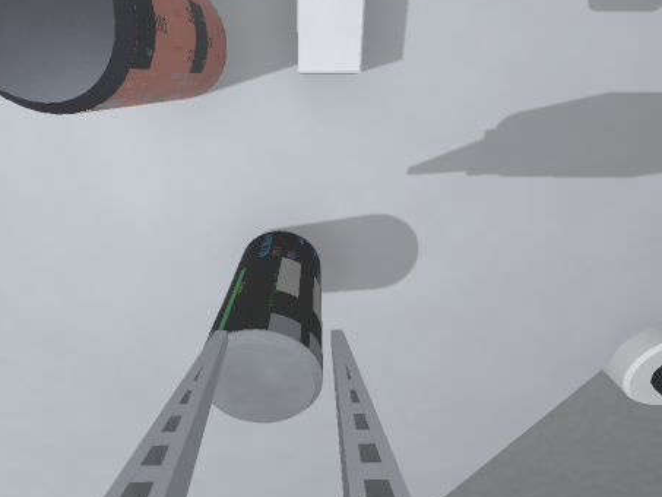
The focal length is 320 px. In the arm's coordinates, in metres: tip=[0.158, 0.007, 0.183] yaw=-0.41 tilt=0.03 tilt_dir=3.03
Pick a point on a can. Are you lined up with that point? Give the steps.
Can: at (272, 331)
Spot straight below the gripper: (299, 197)
Error right in the picture ≈ -0.008 m
Error up in the picture ≈ -0.027 m
Picture right, in the arm's axes = (cos(yaw), sin(yaw)) = (cos(-0.41), sin(-0.41)) = (0.917, -0.399)
Picture up, in the arm's axes = (-sin(yaw), cos(yaw)) = (0.399, 0.917)
Move = error right · picture right + error up · picture up = -0.008 · (0.917, -0.399) + (-0.027) · (0.399, 0.917) = (-0.018, -0.022) m
Goal = tip + move = (0.158, 0.007) + (-0.018, -0.022) = (0.140, -0.015) m
Length of the move = √((-0.018)² + (-0.022)²) = 0.028 m
Lined up (within 0.02 m)? 0.028 ≥ 0.02, so no
